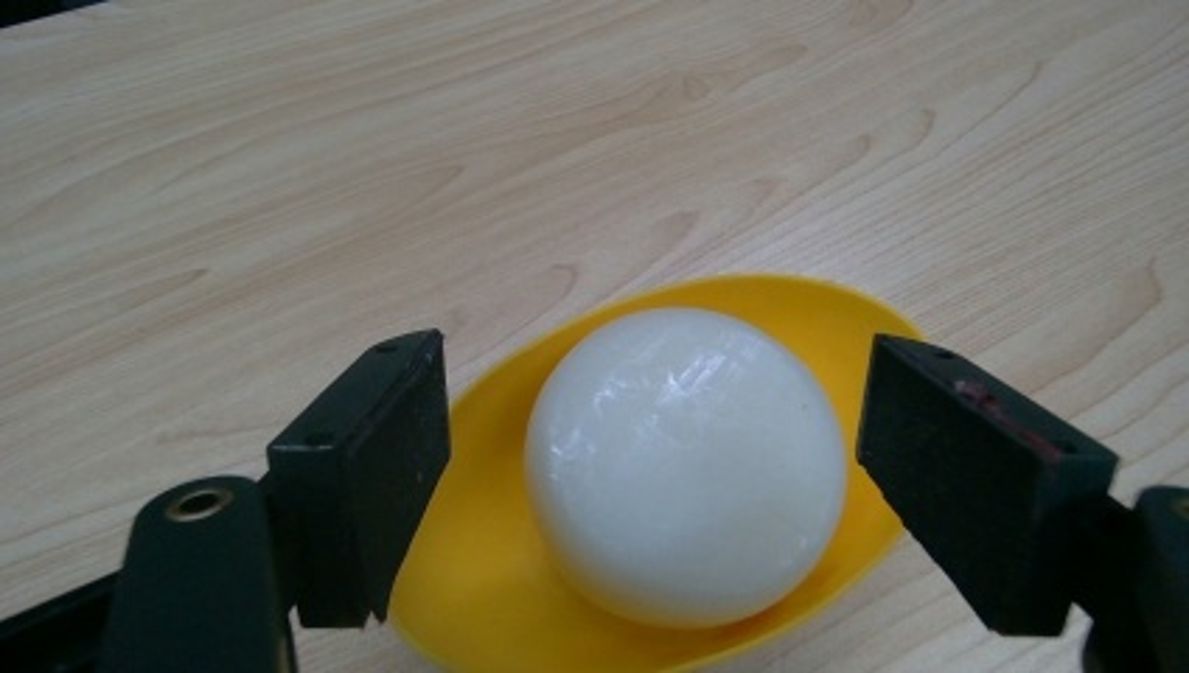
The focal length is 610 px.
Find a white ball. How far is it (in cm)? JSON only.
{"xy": [688, 466], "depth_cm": 11.5}
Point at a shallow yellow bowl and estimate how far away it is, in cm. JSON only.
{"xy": [489, 609], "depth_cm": 12.8}
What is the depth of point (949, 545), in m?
0.08
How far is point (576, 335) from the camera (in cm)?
14.1
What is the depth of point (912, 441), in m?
0.09
